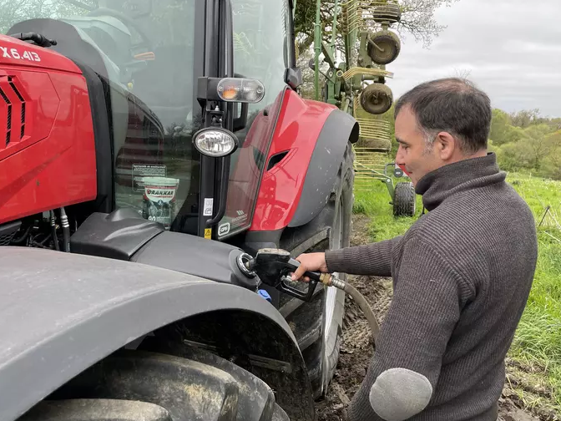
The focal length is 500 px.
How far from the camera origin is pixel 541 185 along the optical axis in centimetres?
1207

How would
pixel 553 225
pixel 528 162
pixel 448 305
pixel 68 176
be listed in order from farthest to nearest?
pixel 528 162, pixel 553 225, pixel 68 176, pixel 448 305

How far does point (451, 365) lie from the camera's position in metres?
1.30

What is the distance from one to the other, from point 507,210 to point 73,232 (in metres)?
1.33

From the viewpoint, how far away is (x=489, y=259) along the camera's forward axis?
3.83ft

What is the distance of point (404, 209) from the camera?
6.98 m

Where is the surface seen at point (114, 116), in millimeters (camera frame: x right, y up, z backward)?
(-566, 320, -1694)

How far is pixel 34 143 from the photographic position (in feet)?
4.58

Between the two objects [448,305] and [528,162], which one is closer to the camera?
[448,305]

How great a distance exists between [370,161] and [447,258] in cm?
585

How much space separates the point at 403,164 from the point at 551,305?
2.96 m

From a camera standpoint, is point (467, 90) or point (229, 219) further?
point (229, 219)

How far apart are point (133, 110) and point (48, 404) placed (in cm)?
115

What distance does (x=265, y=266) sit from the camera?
166 centimetres

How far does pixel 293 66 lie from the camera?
2931 mm

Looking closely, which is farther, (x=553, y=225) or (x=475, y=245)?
(x=553, y=225)

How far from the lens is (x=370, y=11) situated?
6.13m

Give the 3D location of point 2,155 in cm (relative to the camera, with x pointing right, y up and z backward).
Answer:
(-73, 14, -131)

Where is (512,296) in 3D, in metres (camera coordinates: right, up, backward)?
(0.58, -0.21, -1.24)

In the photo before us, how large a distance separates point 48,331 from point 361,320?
3011mm

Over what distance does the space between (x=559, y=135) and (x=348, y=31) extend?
1371 cm

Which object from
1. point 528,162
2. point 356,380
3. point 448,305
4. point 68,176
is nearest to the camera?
point 448,305

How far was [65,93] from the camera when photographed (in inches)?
59.0
